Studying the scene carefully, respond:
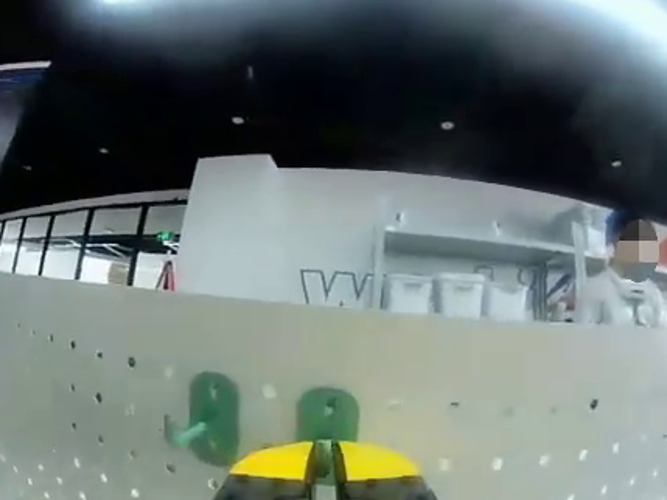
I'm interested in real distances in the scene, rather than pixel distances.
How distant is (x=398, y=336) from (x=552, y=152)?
9.905ft

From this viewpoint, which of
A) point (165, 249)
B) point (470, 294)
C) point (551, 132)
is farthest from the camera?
point (165, 249)

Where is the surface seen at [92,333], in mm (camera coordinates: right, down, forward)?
(-133, 42, 142)

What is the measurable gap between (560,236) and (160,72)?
3.453 meters

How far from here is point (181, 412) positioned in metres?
0.127

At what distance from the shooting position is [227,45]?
5.965ft

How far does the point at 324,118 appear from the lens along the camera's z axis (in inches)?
97.06

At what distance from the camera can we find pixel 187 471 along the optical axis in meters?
0.119

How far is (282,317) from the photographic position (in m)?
0.135

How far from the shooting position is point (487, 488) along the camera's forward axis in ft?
0.347

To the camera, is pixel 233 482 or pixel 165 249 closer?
pixel 233 482

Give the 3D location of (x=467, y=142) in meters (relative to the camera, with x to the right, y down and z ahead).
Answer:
(1.096, -0.913, 2.464)

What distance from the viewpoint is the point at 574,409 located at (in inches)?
4.34

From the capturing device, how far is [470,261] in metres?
2.523

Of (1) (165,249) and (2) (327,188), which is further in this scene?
(1) (165,249)

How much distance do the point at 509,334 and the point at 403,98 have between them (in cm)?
237.9

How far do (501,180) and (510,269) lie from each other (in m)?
0.880

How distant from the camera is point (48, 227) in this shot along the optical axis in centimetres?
380.9

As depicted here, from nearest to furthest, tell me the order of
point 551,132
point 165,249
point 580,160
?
1. point 551,132
2. point 580,160
3. point 165,249

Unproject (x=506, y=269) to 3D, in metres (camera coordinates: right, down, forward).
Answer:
(1.488, 0.133, 2.565)

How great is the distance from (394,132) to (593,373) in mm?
2625

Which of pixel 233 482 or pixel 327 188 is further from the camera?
pixel 327 188

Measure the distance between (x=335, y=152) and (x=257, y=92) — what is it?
0.894 metres
